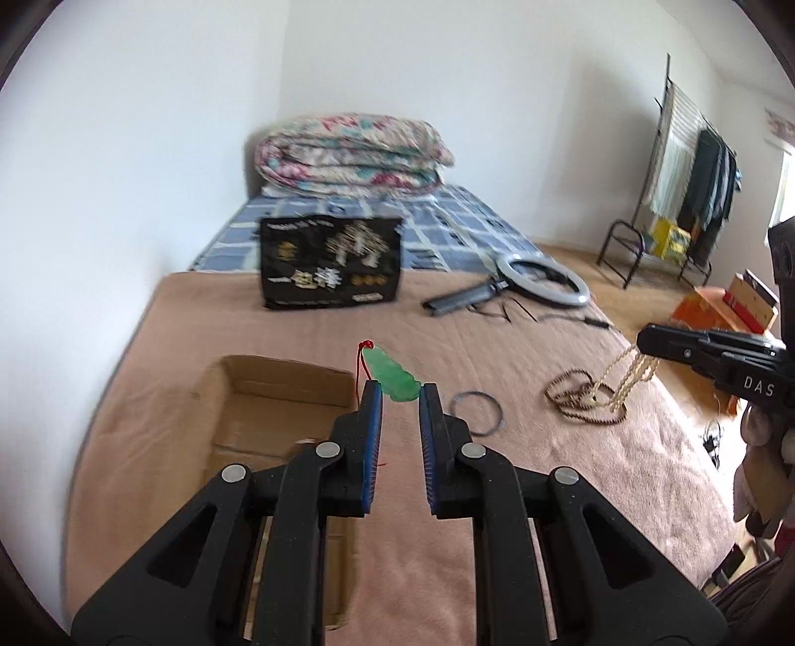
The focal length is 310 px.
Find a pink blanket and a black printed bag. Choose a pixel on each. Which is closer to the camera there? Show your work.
Pink blanket: at (629, 480), depth ~ 27.4 cm
Black printed bag: at (331, 261), depth ~ 46.5 cm
Depths: 27.4 < 46.5
Closer: pink blanket
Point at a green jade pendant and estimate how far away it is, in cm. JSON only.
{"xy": [393, 376], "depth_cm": 12.9}
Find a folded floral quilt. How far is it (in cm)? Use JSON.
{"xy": [348, 154], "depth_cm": 98.4}
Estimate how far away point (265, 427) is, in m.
0.299
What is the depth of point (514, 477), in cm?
6.5
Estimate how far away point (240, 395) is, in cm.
32.4
